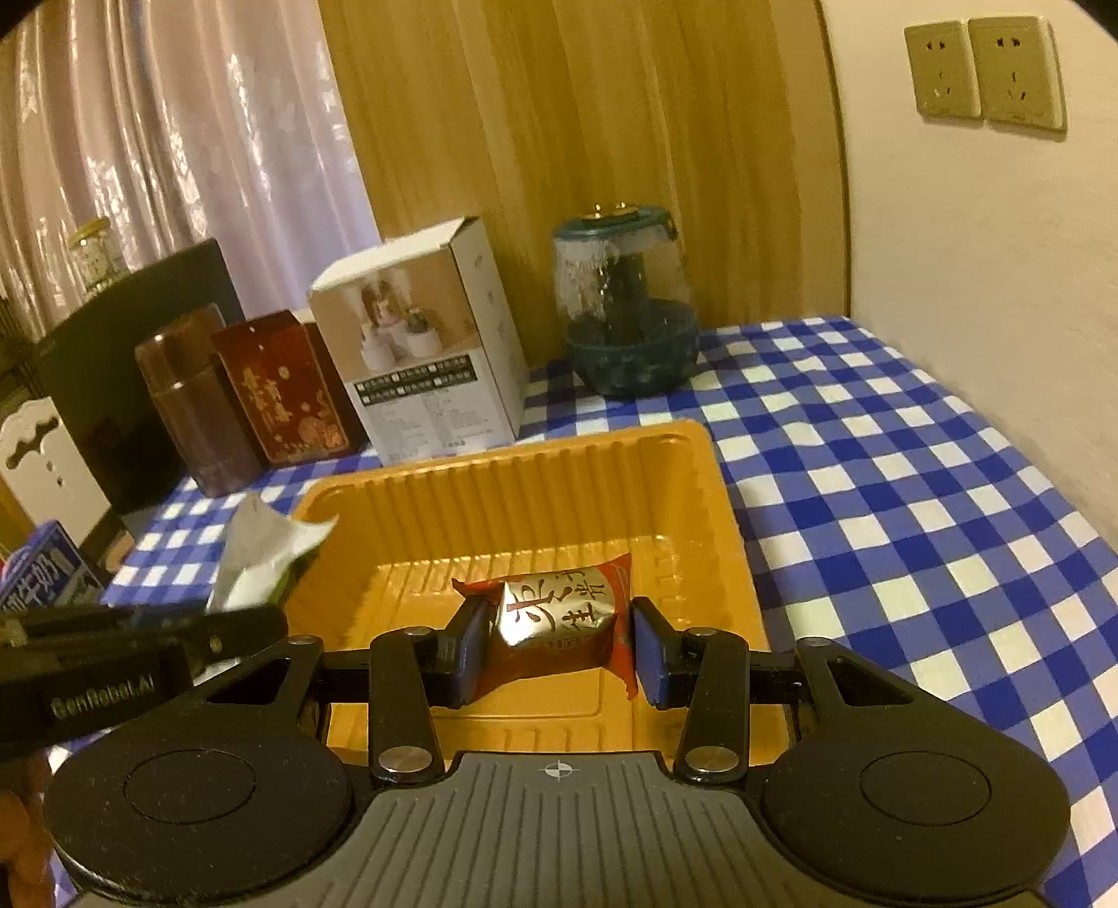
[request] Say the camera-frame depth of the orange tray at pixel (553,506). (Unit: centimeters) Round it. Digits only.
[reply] 32
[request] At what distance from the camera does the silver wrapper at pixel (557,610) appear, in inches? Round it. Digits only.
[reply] 5
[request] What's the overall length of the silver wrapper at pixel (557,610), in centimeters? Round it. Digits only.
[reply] 3
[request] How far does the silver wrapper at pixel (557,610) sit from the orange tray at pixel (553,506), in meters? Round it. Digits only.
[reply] 0.19
